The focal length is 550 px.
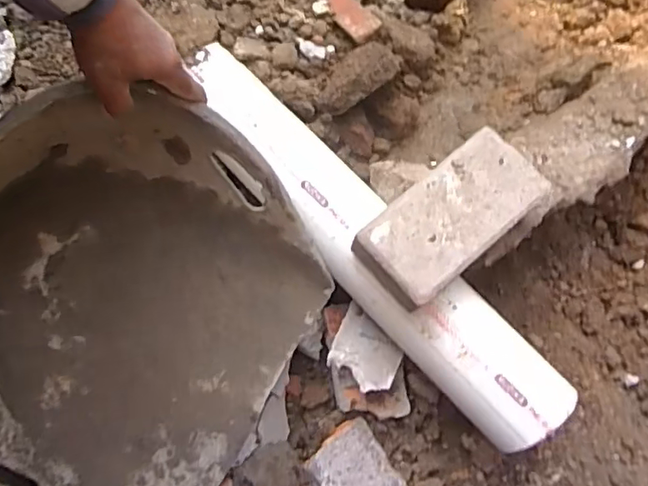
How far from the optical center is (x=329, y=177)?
0.695 metres

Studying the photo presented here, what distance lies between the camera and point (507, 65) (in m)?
0.851

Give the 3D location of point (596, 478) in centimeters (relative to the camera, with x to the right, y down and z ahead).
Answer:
(36.0, 31.2, 75.0)

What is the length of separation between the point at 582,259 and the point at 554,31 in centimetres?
36.4

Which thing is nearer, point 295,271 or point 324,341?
point 295,271

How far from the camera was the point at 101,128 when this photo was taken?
1.734 feet

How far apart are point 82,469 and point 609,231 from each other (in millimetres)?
827

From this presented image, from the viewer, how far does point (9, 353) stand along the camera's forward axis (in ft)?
1.668

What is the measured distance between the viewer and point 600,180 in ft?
2.343

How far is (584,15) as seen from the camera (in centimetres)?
86.7

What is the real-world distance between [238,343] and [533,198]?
0.371 m

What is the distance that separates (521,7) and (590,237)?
38.9 centimetres

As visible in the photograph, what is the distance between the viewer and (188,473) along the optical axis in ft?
1.869

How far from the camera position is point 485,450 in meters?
0.733

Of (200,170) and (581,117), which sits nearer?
(200,170)

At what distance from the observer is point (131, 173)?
0.585 meters

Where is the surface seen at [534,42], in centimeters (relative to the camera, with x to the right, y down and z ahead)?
(32.8, -31.5, 86.8)

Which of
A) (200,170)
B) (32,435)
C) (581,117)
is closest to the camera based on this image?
(32,435)

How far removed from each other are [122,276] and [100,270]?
24mm

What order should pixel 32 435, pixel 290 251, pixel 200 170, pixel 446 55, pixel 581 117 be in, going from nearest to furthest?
pixel 32 435, pixel 200 170, pixel 290 251, pixel 581 117, pixel 446 55

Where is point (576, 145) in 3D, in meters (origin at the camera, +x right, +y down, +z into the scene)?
(0.326, -0.127, 0.724)

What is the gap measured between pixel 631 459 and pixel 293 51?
2.374ft

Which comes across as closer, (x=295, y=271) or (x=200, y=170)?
(x=200, y=170)
